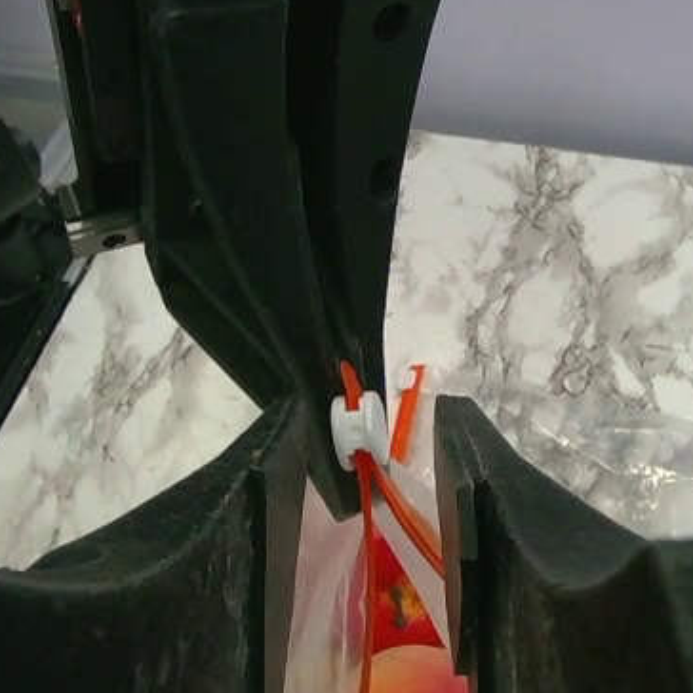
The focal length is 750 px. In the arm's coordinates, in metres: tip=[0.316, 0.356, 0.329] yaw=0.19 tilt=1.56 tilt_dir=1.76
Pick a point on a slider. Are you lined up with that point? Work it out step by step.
Slider: at (360, 423)
Going straight down, the gripper lands at: (369, 431)
Error right in the picture ~ -0.002 m
Error up in the picture ~ 0.001 m
Picture right, in the arm's axes = (cos(yaw), sin(yaw)) = (cos(0.19), sin(0.19)) = (0.982, 0.189)
Picture up, in the arm's axes = (-sin(yaw), cos(yaw)) = (-0.189, 0.982)
Move = error right * picture right + error up * picture up = -0.002 * (0.982, 0.189) + 0.001 * (-0.189, 0.982) = (-0.002, 0.001) m
Goal = tip + move = (0.316, 0.356) + (-0.002, 0.001) = (0.314, 0.357) m
Distance to move = sqrt((-0.002)**2 + 0.001**2) = 0.002 m
Lined up (within 0.02 m)? 0.002 < 0.02, so yes
